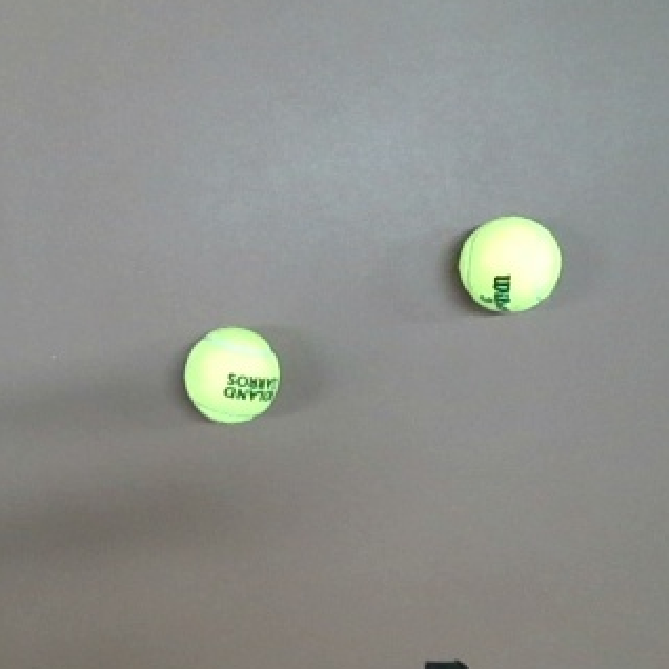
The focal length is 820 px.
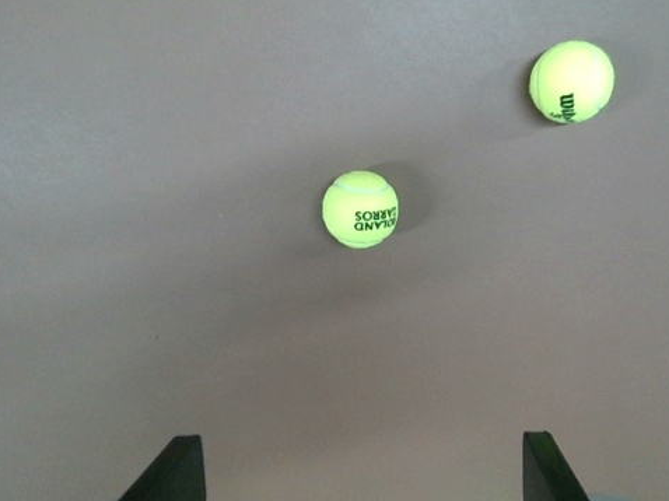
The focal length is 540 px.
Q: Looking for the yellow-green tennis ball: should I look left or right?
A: right
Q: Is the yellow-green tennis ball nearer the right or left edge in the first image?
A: left
